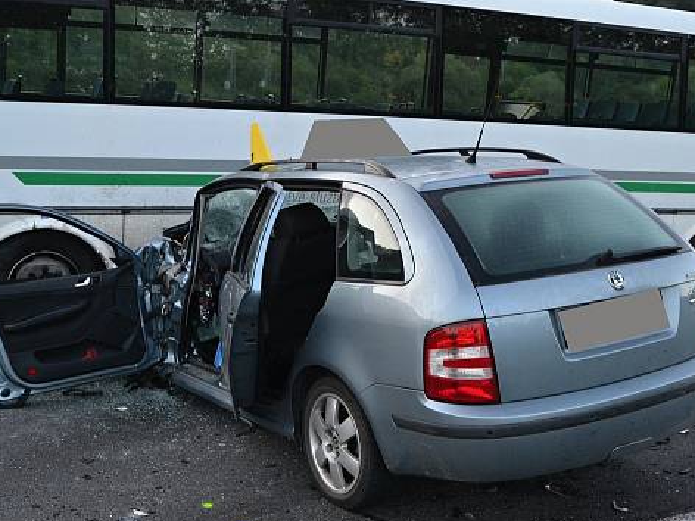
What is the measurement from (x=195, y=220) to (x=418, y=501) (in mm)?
2338

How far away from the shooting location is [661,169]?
391 inches

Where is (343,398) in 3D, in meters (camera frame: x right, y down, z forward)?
(-0.02, 0.62, 4.18)

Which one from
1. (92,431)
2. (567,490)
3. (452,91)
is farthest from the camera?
(452,91)

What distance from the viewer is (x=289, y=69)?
8.39 m

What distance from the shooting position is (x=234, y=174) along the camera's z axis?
5.60 m

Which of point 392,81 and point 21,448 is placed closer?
point 21,448

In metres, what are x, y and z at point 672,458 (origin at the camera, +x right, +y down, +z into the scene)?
(1.75, 1.07, 5.02)

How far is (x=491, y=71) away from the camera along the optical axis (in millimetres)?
9190

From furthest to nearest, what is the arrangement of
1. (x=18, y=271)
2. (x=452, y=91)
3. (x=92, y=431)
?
(x=452, y=91)
(x=18, y=271)
(x=92, y=431)

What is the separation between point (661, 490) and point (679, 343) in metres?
0.87

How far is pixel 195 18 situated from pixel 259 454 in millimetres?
4396

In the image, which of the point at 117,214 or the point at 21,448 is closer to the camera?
the point at 21,448

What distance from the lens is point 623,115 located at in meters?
9.80

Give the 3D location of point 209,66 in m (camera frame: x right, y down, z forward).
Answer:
(-1.19, -1.67, 8.11)

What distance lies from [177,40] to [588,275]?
200 inches

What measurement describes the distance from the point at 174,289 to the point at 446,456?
2723 mm

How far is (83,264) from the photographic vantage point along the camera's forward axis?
7.75m

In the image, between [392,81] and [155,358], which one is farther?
[392,81]

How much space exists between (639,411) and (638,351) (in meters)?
0.26

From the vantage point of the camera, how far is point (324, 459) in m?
4.40

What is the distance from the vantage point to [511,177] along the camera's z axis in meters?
4.38

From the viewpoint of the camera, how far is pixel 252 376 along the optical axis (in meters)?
4.62
